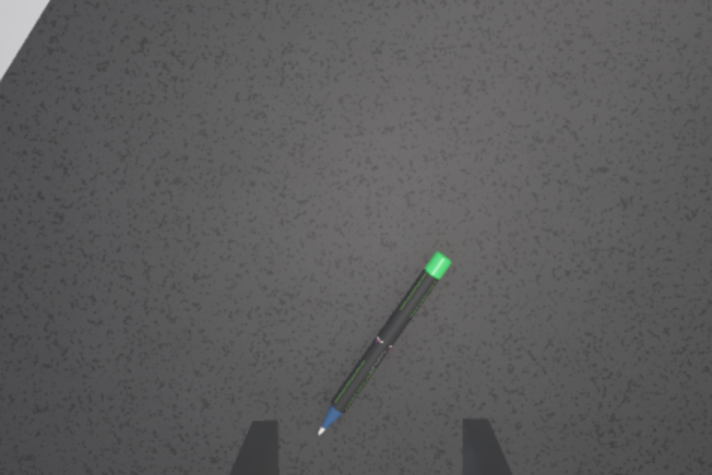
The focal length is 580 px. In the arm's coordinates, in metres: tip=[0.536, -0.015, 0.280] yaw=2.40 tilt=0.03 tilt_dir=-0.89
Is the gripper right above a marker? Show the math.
Marker: at (386, 338)
Spot straight below the gripper: (380, 273)
Gap right in the image ≈ 0.004 m
Gap up in the image ≈ -0.040 m
Image right, in the arm's axes = (cos(yaw), sin(yaw)) = (cos(2.40), sin(2.40)) = (-0.737, 0.675)
Image up, in the arm's axes = (-sin(yaw), cos(yaw)) = (-0.675, -0.737)
Move = gap right × image right + gap up × image up = 0.004 × (-0.737, 0.675) + (-0.040) × (-0.675, -0.737) = (0.024, 0.032) m
Goal = tip + move = (0.536, -0.015) + (0.024, 0.032) = (0.560, 0.017) m
Length of the move = √(0.024² + 0.032²) = 0.040 m
Lined up (within 0.02 m)? 0.040 ≥ 0.02, so no
